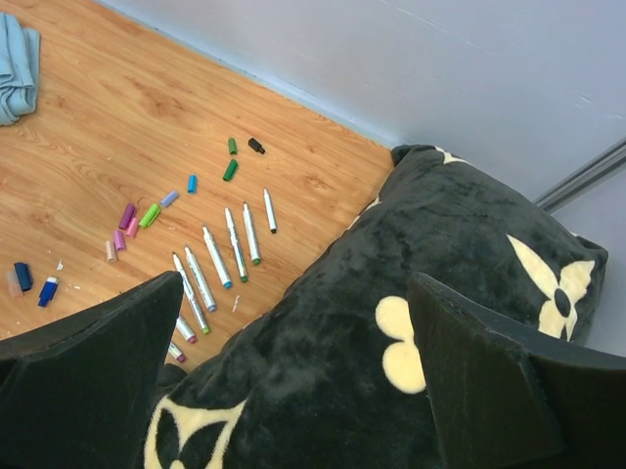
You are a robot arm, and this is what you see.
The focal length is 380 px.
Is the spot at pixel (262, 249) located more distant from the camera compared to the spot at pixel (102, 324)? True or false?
true
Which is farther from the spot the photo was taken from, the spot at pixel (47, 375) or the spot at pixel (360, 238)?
the spot at pixel (360, 238)
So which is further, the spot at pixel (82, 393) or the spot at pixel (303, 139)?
the spot at pixel (303, 139)
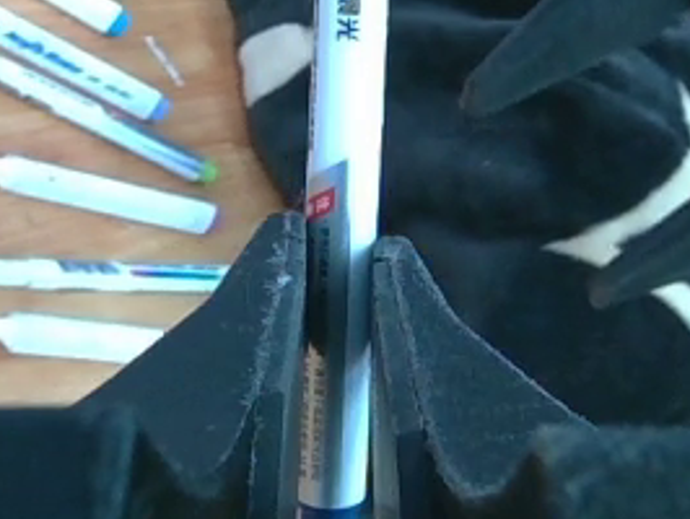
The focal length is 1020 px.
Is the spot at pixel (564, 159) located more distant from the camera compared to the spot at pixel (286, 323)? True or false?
true
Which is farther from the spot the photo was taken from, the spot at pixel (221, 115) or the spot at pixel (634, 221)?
the spot at pixel (221, 115)
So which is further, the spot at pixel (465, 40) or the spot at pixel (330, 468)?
the spot at pixel (465, 40)
